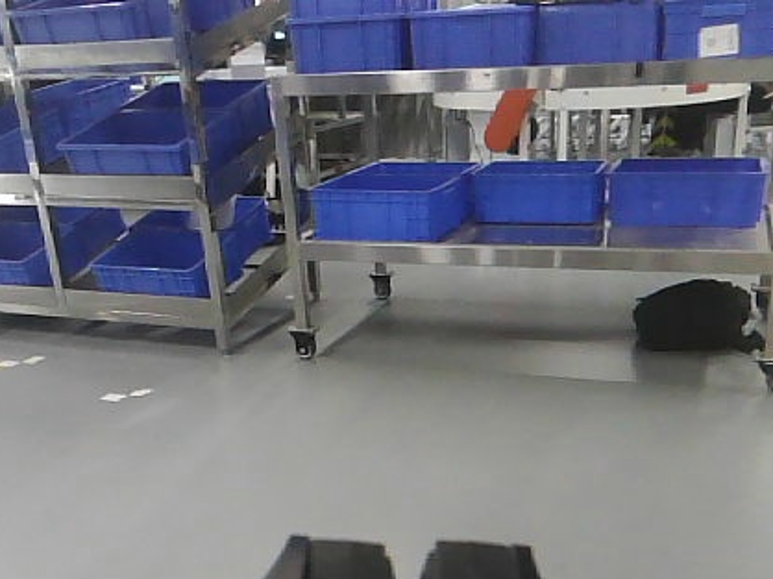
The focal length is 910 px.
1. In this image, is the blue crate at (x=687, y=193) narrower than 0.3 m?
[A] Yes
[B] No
[A] Yes
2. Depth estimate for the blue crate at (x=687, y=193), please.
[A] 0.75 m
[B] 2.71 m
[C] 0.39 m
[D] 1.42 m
[B] 2.71 m
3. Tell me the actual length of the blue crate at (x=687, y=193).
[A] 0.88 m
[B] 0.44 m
[B] 0.44 m
